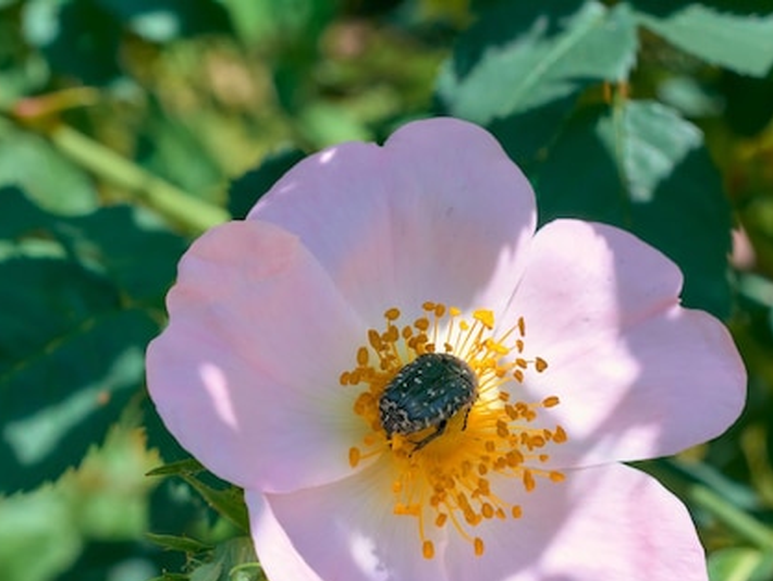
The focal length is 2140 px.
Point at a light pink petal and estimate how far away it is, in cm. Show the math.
Location: (411, 219)
Endpoints: (252, 211), (533, 222)
Span in pixels = sqrt((533 - 252)**2 + (222 - 211)**2) = 281 px
True span ~ 2.7 cm
Distance = focal length * true span / span in pixels = 2140 * 2.7 / 281 = 20.6 cm
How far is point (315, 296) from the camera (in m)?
0.200
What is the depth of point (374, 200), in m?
0.201
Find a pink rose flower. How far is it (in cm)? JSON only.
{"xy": [448, 441], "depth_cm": 21.1}
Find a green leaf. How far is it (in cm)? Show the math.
Location: (646, 189)
Endpoints: (570, 123), (729, 284)
Span in pixels = sqrt((729 - 570)**2 + (284 - 123)**2) = 226 px
True span ~ 2.4 cm
Distance = focal length * true span / span in pixels = 2140 * 2.4 / 226 = 22.7 cm
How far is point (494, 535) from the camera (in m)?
0.202
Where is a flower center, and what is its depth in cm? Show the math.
Location: (452, 419)
Endpoints: (422, 306), (483, 550)
Span in pixels = sqrt((483 - 422)**2 + (550 - 306)**2) = 252 px
True span ~ 2.4 cm
Distance = focal length * true span / span in pixels = 2140 * 2.4 / 252 = 20.4 cm
